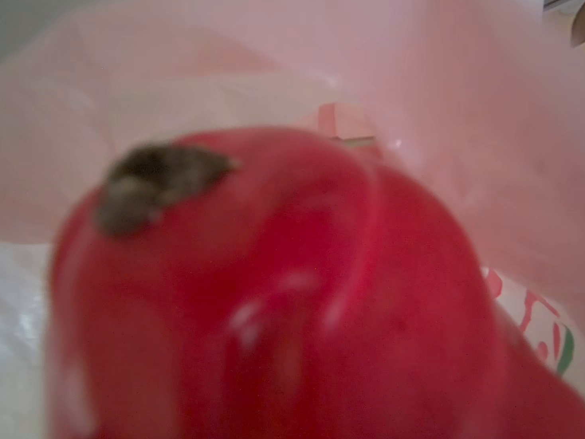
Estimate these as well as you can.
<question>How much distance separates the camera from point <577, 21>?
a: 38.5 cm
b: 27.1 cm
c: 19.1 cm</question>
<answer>a</answer>
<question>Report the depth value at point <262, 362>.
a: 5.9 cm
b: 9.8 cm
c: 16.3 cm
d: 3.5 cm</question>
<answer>b</answer>
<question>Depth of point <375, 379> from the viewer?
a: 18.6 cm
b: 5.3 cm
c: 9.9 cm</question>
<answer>c</answer>
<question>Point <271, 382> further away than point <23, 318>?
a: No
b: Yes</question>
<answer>a</answer>
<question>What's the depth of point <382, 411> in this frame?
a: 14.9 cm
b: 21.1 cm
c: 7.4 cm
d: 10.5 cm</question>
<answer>d</answer>
